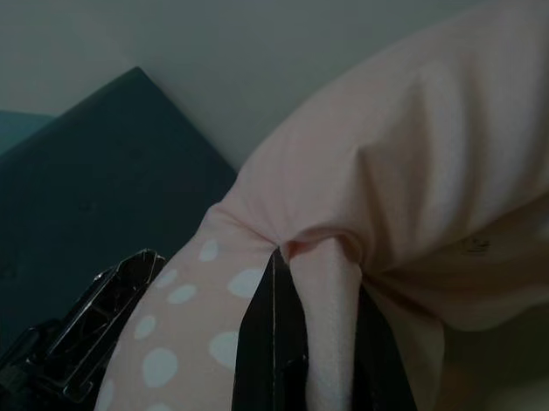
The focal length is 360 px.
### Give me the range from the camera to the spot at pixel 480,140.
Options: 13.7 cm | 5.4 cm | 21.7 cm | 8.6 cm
8.6 cm

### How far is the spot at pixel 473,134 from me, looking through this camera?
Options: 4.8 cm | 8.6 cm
8.6 cm

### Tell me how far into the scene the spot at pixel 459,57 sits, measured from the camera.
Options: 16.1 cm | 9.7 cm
9.7 cm

